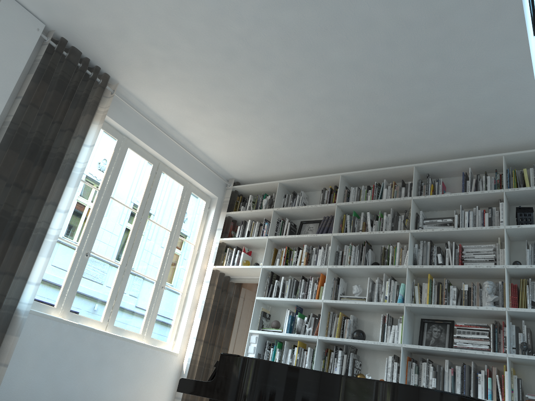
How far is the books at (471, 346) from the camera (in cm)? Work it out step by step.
Edge pixels: (453, 345), (490, 348)
Actual span ~ 32.2 cm
Span in pixels = sqrt((490 - 453)**2 + (348 - 345)**2) = 37 px
Focal length ~ 460 px
Depth = focal length * actual span / span in pixels = 460 * 32.2 / 37 = 400.3 cm
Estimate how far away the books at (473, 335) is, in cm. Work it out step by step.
Edge pixels: (454, 334), (489, 336)
Actual span ~ 30.6 cm
Span in pixels = sqrt((489 - 454)**2 + (336 - 334)**2) = 35 px
Depth = focal length * actual span / span in pixels = 460 * 30.6 / 35 = 402.2 cm
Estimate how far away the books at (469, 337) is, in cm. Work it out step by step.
Edge pixels: (453, 337), (489, 337)
Actual span ~ 31.2 cm
Span in pixels = 489 - 453 = 36 px
Depth = focal length * actual span / span in pixels = 460 * 31.2 / 36 = 398.7 cm
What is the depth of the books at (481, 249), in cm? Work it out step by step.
Edge pixels: (463, 248), (496, 248)
Actual span ~ 31.3 cm
Span in pixels = 496 - 463 = 33 px
Depth = focal length * actual span / span in pixels = 460 * 31.3 / 33 = 436.3 cm
